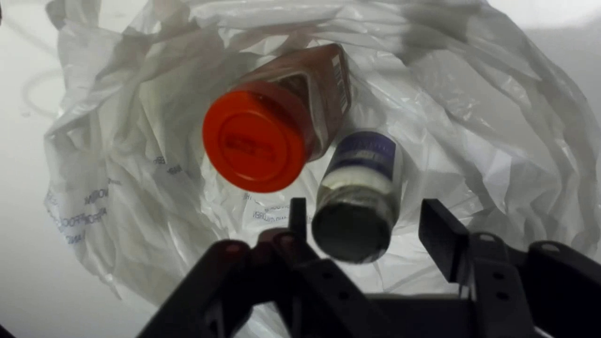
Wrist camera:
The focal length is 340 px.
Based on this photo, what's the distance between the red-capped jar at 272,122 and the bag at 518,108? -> 15.2 cm
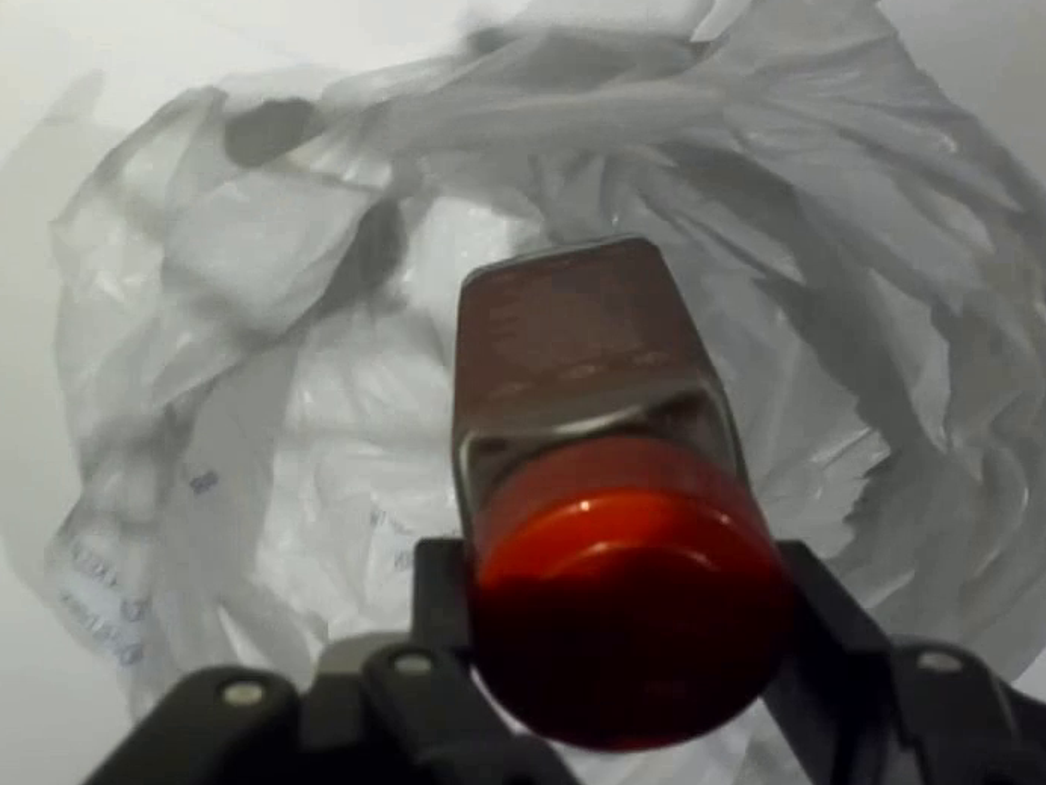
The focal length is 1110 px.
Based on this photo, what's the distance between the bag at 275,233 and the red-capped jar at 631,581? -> 13.2 cm
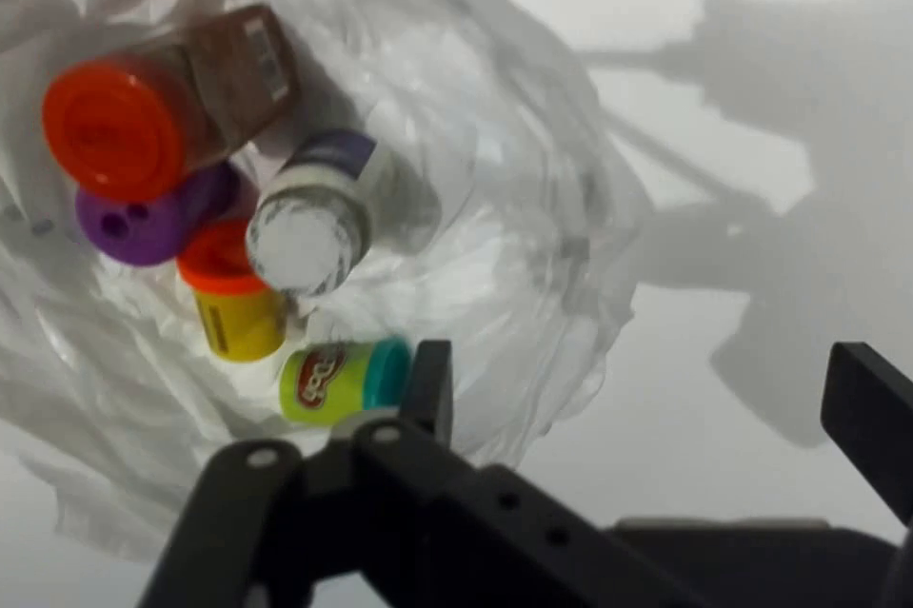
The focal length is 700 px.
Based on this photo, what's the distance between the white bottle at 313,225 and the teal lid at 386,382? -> 11.4 cm
